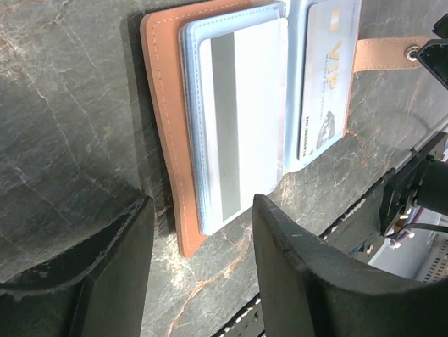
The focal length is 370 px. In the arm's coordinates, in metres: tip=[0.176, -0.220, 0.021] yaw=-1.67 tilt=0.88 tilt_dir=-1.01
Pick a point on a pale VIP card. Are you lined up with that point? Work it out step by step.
Pale VIP card: pixel (333, 17)
Where the gripper would land if lowered straight down: (186, 194)
Gap right in the image ≈ 0.099 m
Gap up in the image ≈ 0.069 m
Image right, in the arm's axes = (cos(yaw), sin(yaw)) = (cos(-1.67), sin(-1.67)) = (-0.099, -0.995)
Image up, in the arm's axes = (-sin(yaw), cos(yaw)) = (0.995, -0.099)
Move = gap right * image right + gap up * image up = 0.099 * (-0.099, -0.995) + 0.069 * (0.995, -0.099) = (0.059, -0.105) m
Target = tip + move = (0.176, -0.220) + (0.059, -0.105) = (0.235, -0.325) m
Distance to move = sqrt(0.059^2 + (-0.105)^2) = 0.120 m
Lined up (within 0.02 m)? 0.120 >= 0.02, so no
